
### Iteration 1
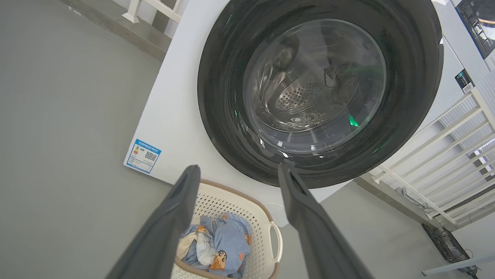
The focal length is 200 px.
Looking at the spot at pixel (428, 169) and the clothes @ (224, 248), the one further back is the spot at pixel (428, 169).

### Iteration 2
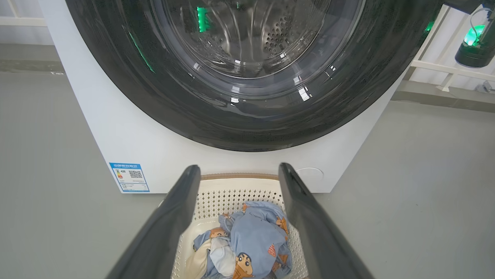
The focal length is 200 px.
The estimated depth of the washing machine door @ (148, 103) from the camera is 12.3 inches.
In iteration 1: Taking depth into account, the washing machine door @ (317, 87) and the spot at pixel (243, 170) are 10.4 inches apart.
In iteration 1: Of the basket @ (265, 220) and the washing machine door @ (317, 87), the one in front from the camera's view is the washing machine door.

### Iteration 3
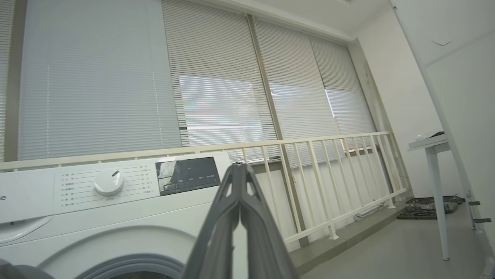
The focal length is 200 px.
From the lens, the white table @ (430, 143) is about 39.0 inches away.
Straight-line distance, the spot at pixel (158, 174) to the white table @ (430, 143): 49.3 inches.

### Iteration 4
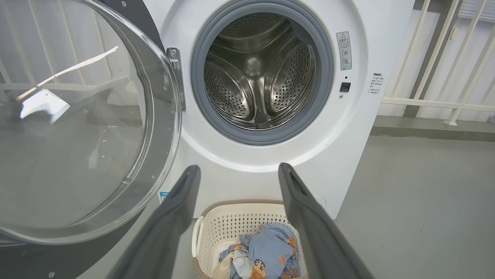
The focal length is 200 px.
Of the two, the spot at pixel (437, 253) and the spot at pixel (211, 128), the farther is the spot at pixel (437, 253).
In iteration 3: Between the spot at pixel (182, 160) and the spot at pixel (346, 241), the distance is 63.4 inches.

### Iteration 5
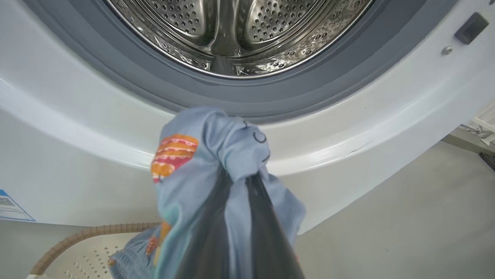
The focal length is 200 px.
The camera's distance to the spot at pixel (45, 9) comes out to 4.4 inches.
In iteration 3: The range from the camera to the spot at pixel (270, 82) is 72.7 inches.
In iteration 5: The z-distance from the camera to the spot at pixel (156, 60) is 7.0 inches.
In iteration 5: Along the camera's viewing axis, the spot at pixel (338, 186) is 12.2 inches out.
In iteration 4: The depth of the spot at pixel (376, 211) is 28.8 inches.
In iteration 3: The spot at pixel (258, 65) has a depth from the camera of 72.8 inches.
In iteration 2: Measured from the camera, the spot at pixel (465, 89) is 52.3 inches away.
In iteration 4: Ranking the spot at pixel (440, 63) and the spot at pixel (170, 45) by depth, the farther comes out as the spot at pixel (440, 63).
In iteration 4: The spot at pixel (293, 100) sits 19.7 inches from the camera.
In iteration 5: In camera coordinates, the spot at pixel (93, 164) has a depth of 8.0 inches.
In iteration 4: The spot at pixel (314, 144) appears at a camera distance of 21.0 inches.
